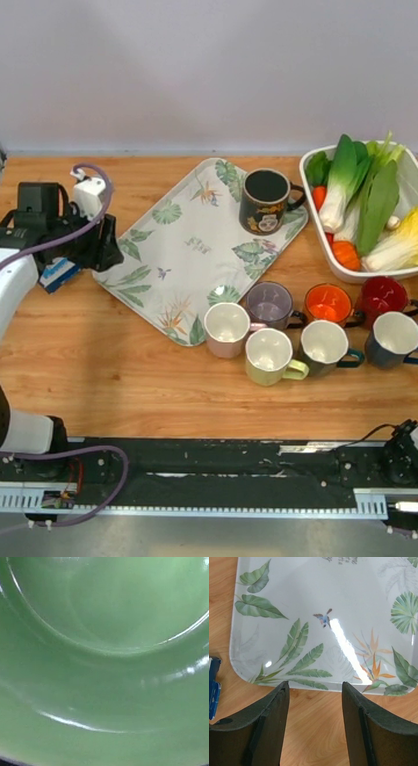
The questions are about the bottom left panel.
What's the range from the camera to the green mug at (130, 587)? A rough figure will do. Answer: Approx. 16 centimetres
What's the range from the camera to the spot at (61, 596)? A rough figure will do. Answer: Approx. 16 centimetres
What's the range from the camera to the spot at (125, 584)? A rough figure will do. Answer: Approx. 16 centimetres
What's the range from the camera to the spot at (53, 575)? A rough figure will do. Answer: Approx. 16 centimetres
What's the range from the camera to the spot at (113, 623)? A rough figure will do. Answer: Approx. 16 centimetres
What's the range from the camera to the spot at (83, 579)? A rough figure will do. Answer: Approx. 16 centimetres
